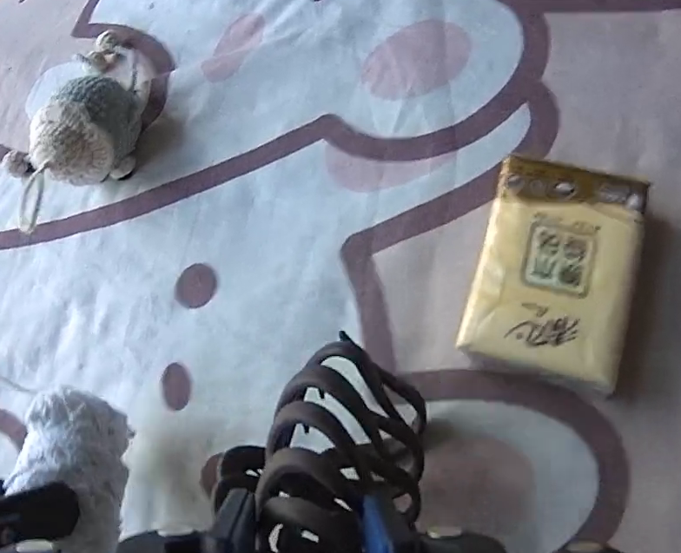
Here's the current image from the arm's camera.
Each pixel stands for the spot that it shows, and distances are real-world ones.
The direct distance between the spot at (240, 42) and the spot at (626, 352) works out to 232 mm.
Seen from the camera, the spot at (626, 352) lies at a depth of 210 mm.
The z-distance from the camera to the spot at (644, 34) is 247 mm.
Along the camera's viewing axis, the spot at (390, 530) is 100 mm out.
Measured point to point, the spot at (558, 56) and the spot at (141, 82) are 213 mm apart.
